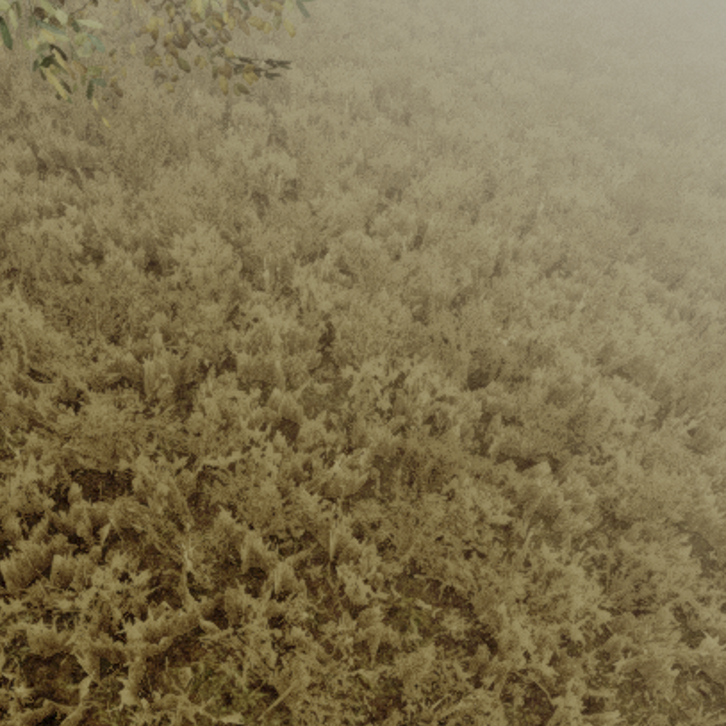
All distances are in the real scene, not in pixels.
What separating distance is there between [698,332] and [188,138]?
242 inches

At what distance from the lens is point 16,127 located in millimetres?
6184

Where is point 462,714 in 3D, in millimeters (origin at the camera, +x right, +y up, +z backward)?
(586, -2063, -3123)

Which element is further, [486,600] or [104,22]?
[104,22]

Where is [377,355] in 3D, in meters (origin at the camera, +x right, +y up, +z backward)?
(0.13, 0.04, -5.10)

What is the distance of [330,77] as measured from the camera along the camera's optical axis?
8.37m

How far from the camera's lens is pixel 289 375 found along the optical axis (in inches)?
197

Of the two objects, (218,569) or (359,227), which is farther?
(359,227)

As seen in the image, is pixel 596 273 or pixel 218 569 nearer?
pixel 218 569

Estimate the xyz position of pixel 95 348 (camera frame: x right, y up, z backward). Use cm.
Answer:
(-210, 9, -453)

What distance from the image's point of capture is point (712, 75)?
12.6 m

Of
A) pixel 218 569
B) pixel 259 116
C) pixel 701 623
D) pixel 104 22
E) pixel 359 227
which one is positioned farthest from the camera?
pixel 104 22

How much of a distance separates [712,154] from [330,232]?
24.1ft

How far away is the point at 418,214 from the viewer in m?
6.76

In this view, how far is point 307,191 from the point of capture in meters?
6.75

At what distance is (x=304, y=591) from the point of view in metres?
3.51

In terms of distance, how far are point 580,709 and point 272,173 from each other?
584cm

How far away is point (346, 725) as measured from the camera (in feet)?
10.5

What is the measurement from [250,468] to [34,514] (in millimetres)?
1439

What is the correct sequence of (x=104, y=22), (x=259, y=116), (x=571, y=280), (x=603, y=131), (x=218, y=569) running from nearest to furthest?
(x=218, y=569) < (x=571, y=280) < (x=259, y=116) < (x=104, y=22) < (x=603, y=131)

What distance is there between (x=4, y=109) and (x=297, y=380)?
13.9ft

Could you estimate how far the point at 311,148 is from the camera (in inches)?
281

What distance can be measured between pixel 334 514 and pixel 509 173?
595 centimetres
